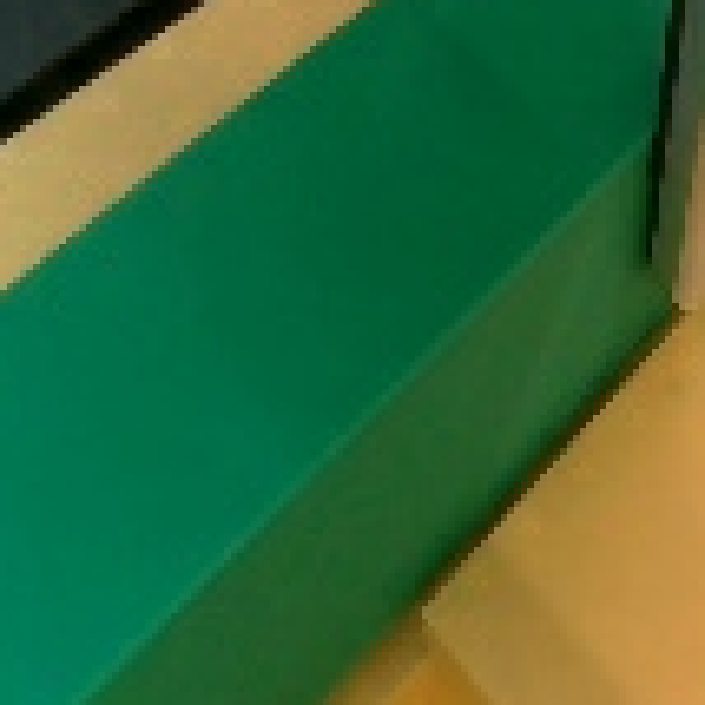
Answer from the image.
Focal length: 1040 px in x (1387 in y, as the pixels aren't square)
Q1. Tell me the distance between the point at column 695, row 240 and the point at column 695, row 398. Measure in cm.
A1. It's about 2.6 cm.

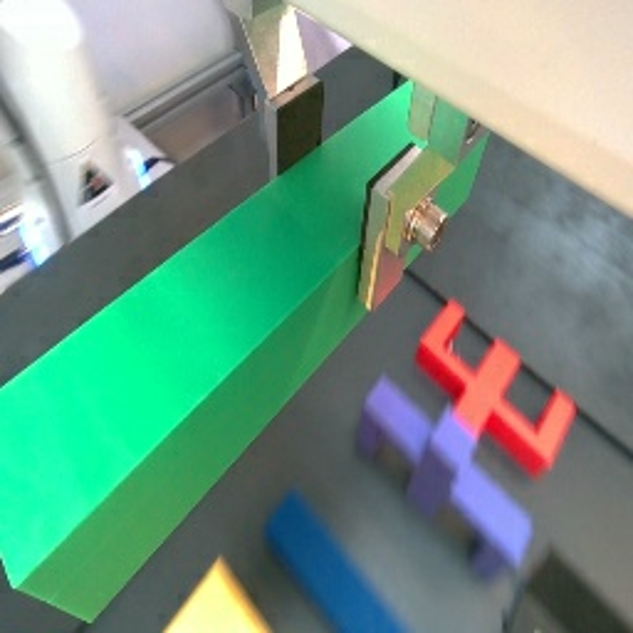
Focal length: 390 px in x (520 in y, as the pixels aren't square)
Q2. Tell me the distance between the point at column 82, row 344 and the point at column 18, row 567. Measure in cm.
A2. It's about 4.0 cm.

